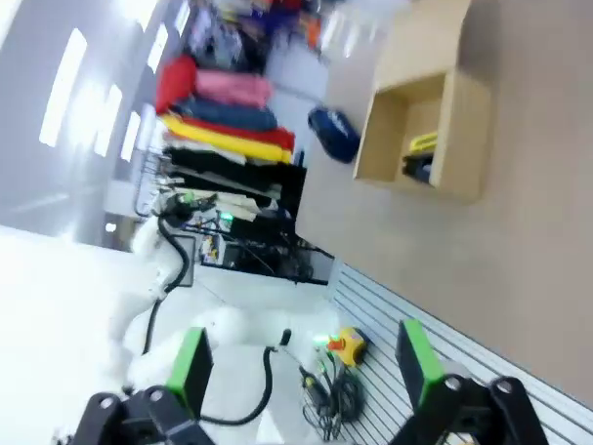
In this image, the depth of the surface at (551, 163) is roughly 36.2 cm.
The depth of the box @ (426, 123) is 62.1 cm.
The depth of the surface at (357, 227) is 80.1 cm.
